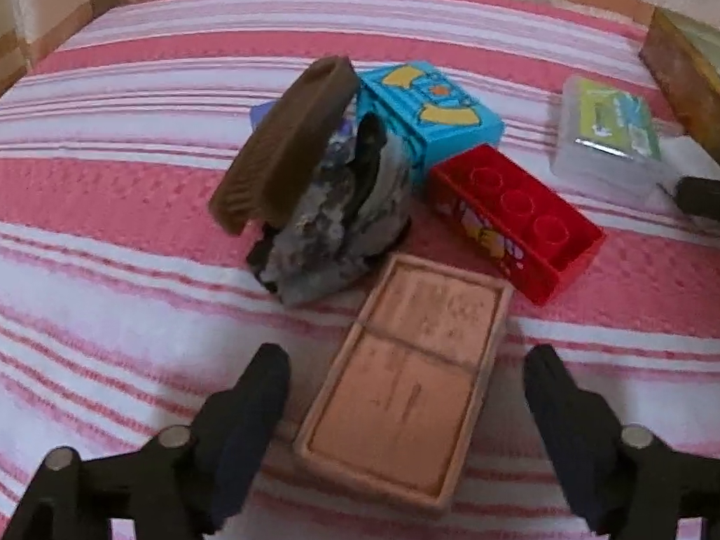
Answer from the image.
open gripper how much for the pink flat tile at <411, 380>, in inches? About 1.6 in across.
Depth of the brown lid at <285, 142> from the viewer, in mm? Its depth is about 133 mm.
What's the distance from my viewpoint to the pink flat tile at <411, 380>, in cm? Roughly 10.8 cm from the viewpoint.
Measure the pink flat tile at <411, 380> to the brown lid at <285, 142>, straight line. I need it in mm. Best guess: 83 mm.
